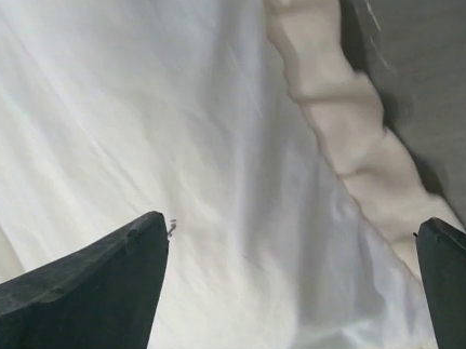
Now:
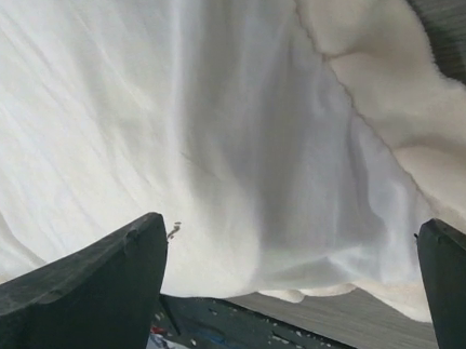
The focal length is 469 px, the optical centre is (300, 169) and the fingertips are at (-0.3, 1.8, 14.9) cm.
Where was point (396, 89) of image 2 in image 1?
[391, 200]
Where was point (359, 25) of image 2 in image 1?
[363, 154]
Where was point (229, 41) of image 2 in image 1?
[275, 170]
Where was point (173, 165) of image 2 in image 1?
[232, 262]
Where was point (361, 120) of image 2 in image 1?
[367, 222]
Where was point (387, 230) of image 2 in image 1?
[388, 306]
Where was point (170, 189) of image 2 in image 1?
[227, 281]
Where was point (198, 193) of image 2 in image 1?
[250, 284]
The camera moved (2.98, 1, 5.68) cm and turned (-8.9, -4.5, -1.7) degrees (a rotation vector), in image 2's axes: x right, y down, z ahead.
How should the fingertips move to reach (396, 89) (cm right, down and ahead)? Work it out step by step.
Same point in image 1: (391, 200)
Lens distortion: small
Corrected for the turn = (391, 200) rotated by (8.9, 4.5, 1.7) degrees = (430, 130)
Parallax in y = 130 - 89 = 41 px
Pixels from centre = 130 - 169 = -39 px
Depth = (focal length × move down - pixels from centre × move ahead) / parallax = (469 × 1 - (-39) × 5.68) / 41 = (469 - (-221.52)) / 41 = 690.52 / 41 = 16.8 cm
Right of the camera = (x - centre x) × depth / focal length = (396 - 300) × 16.8 / 469 = 3.4 cm
Down from the camera = (y - centre y) × depth / focal length = (89 - 169) × 16.8 / 469 = -2.9 cm
Offset = (right, down, depth) - fingertips = (3.4, -2.9, 16.8) - (-0.3, 1.8, 14.9) = (3.7, -4.7, 1.9) cm
If I closed now, would that point be between the fingertips? no
